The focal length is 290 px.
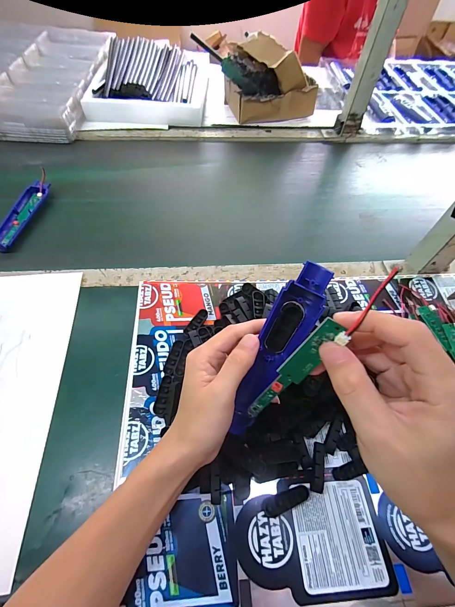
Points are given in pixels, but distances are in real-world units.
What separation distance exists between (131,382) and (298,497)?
228 mm

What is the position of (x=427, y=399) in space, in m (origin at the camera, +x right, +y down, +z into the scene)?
(0.113, 0.054, 0.162)

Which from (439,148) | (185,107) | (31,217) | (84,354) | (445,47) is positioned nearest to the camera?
(84,354)

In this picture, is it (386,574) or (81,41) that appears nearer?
(386,574)

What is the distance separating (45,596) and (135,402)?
6.56 inches

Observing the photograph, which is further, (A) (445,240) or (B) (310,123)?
(B) (310,123)

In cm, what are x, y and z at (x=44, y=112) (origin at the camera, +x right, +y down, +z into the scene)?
(-41.4, -43.3, 65.1)

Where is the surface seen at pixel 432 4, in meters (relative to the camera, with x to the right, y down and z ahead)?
(1.199, -1.751, 1.684)

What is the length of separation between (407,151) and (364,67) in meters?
0.267

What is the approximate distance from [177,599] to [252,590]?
67 millimetres

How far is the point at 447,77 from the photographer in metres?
0.938

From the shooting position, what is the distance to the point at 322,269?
0.793ft

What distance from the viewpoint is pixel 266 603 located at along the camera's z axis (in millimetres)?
253

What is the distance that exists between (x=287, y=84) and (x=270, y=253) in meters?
0.411

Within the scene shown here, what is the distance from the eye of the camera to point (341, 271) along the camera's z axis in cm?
48.8

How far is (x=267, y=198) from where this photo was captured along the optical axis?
78.5 cm

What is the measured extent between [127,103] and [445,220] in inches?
28.92

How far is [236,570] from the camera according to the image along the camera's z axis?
0.265 metres

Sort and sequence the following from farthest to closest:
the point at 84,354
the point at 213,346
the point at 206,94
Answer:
1. the point at 206,94
2. the point at 84,354
3. the point at 213,346

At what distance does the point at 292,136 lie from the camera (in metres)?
0.732

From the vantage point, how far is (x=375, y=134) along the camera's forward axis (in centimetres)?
73.1

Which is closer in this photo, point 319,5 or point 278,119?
point 278,119

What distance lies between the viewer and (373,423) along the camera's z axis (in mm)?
171
